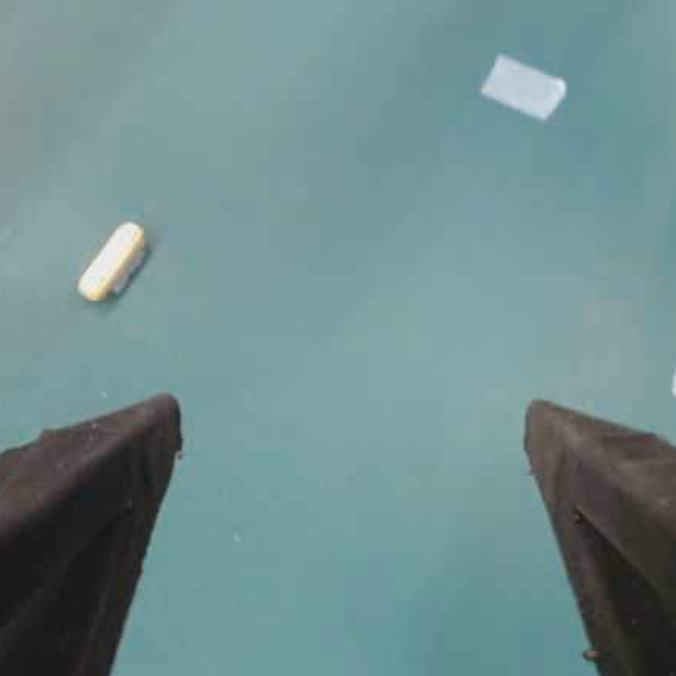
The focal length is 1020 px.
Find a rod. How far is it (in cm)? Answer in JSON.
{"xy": [113, 260], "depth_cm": 29.1}
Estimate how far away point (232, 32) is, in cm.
32.7
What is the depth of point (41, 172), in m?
0.299
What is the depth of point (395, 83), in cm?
33.8
